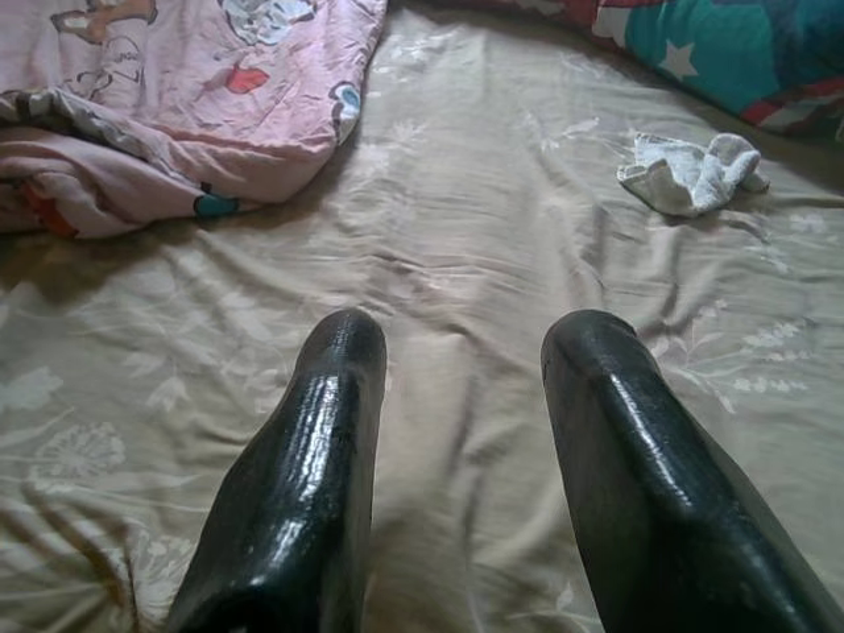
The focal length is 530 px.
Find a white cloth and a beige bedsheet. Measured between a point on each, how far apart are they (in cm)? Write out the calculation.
White cloth: at (683, 178), depth ≈ 59.2 cm
Beige bedsheet: at (472, 218), depth ≈ 54.5 cm
Gap in the image plane ≈ 24.9 cm
Depth gap = 59.2 − 54.5 = 4.7 cm
Straight-line distance = √(gap in the image plane² + depth gap²) = √(24.9² + 4.7²) = 25.3 cm
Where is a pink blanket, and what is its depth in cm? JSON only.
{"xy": [148, 111], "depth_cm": 56.8}
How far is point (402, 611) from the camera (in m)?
0.300
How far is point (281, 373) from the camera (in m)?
0.403
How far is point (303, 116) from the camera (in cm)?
59.0
